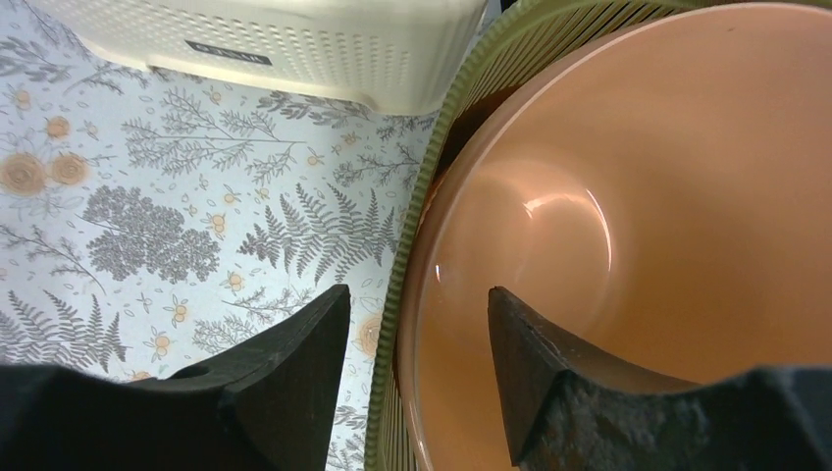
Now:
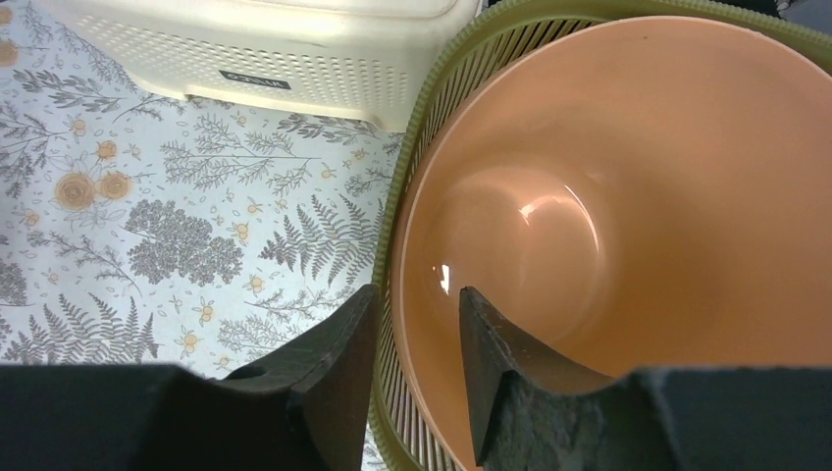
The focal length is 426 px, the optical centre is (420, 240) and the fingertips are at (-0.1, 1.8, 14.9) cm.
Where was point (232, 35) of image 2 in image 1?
[199, 1]
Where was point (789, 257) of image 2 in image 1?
out of view
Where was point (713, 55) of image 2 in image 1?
[797, 51]
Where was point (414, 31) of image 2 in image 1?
[422, 5]
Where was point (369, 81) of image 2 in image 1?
[364, 60]
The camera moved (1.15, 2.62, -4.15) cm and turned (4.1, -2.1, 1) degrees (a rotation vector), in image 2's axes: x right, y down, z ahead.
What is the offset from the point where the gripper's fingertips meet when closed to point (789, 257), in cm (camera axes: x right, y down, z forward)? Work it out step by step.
In image 1: out of view, so can't triangulate
Depth by eye ~ 21.5 cm
Right of the camera ~ 18.9 cm
Down from the camera ~ 0.9 cm
From the fingertips = (right, down, depth) - fingertips = (18.9, 0.9, 21.5) - (-0.1, 1.8, 14.9) = (19.0, -0.9, 6.6) cm
Between the fingers? no
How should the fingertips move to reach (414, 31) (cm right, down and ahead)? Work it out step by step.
In image 1: (422, 5)
Lens distortion: small
With the camera's turn undone = (422, 5) rotated by (-4.1, 2.1, -1) degrees = (434, 43)
Parallax in x = 434 - 414 = 20 px
Pixels from centre = 434 - 420 = 14 px
Depth = (focal length * move right - pixels from centre * move ahead) / parallax = (426 * 1.15 - 14 * (-4.15)) / 20 = (489.9 - (-58.1)) / 20 = 548 / 20 = 27.4 cm
Right of the camera = (x - centre x) * depth / focal length = (414 - 420) * 27.4 / 426 = -0.4 cm
Down from the camera = (y - centre y) * depth / focal length = (31 - 240) * 27.4 / 426 = -13.4 cm
From the fingertips = (right, down, depth) - fingertips = (-0.4, -13.4, 27.4) - (-0.1, 1.8, 14.9) = (-0.3, -15.2, 12.5) cm
Between the fingers? no
